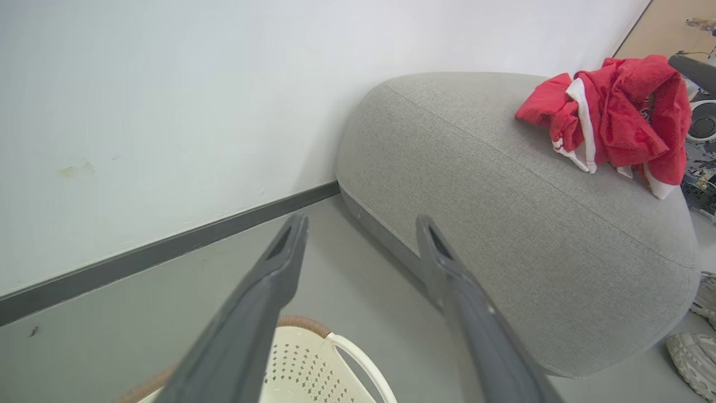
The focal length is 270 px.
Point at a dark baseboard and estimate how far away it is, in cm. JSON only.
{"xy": [83, 280], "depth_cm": 38.0}
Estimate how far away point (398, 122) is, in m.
0.43
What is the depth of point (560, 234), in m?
0.32
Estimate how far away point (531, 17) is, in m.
0.75
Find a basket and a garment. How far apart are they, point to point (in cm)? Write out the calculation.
Basket: at (309, 376), depth: about 34.3 cm
Garment: at (615, 113), depth: about 30.5 cm
Difference in the image plane: about 48.7 cm
Depth difference = 34.3 - 30.5 = 3.8 cm
Total distance = sqrt(difference in the image plane^2 + depth difference^2) = sqrt(48.7^2 + 3.8^2) = 48.8 cm
